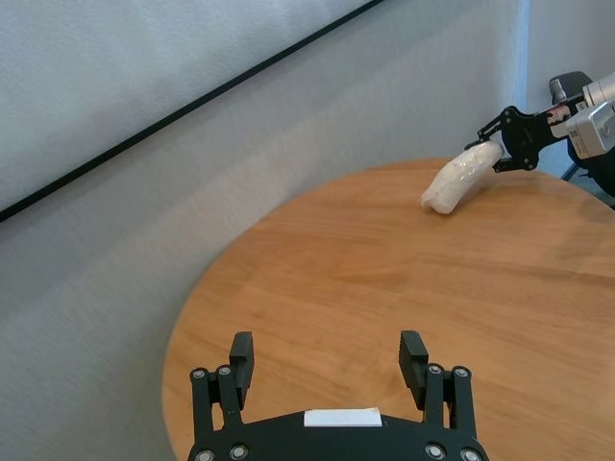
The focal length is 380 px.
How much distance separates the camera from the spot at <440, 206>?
Approx. 524 mm.
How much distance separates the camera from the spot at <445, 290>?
Approx. 435 mm.
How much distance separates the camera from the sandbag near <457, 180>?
Approx. 514 mm.
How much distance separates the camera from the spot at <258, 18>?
Approx. 605 mm.
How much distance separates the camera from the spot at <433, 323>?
Approx. 408 mm.
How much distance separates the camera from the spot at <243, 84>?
Approx. 640 mm.
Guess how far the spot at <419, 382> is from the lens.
Approx. 137 mm.
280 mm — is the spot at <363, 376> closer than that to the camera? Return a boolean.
False
